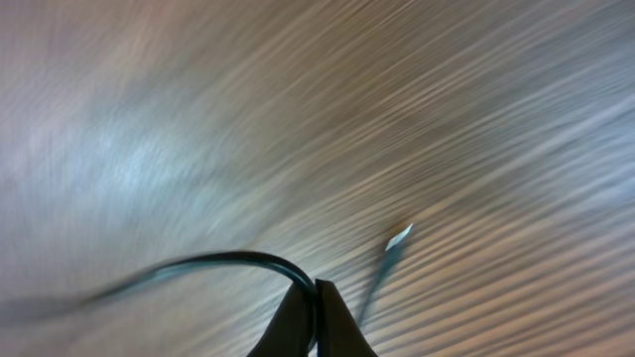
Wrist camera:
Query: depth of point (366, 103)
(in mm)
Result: 129
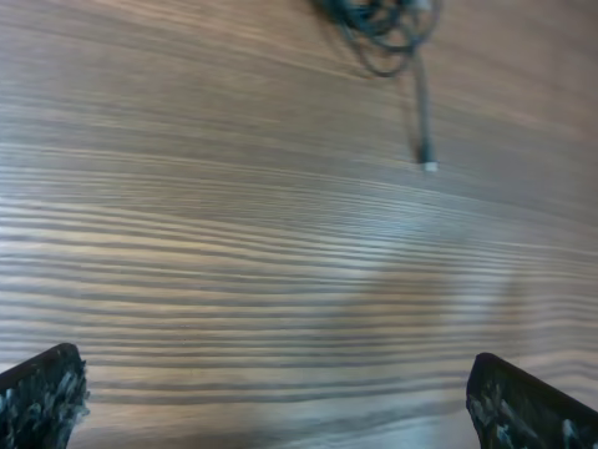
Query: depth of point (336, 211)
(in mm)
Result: 305
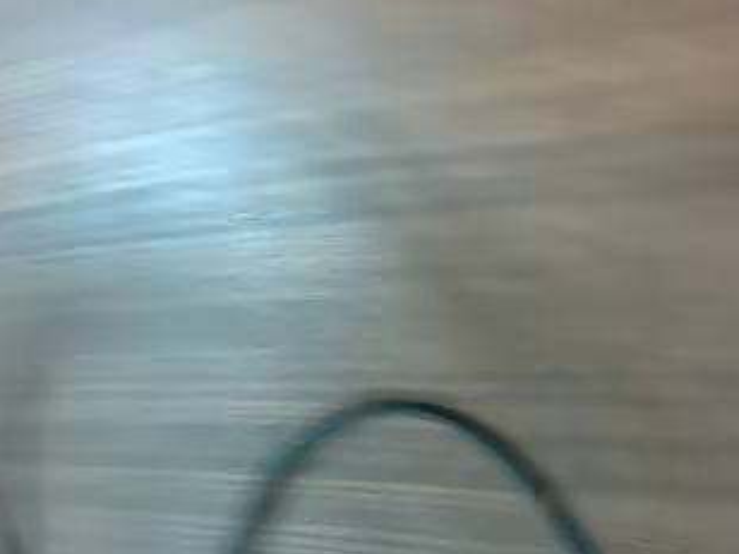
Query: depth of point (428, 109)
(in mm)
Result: 184
